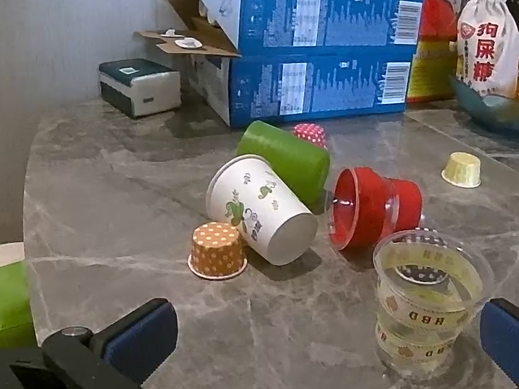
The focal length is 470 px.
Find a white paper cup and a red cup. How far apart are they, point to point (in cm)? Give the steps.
White paper cup: at (259, 207), depth ≈ 36.8 cm
Red cup: at (370, 202), depth ≈ 37.9 cm
Difference across the image ≈ 8.7 cm
Depth difference = 37.9 - 36.8 = 1.1 cm
Total distance = sqrt(difference across the image^2 + depth difference^2) = sqrt(8.7^2 + 1.1^2) = 8.8 cm
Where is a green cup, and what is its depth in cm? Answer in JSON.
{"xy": [285, 155], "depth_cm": 44.9}
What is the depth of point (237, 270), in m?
0.372
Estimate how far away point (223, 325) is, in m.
0.320
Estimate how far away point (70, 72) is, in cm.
69.9
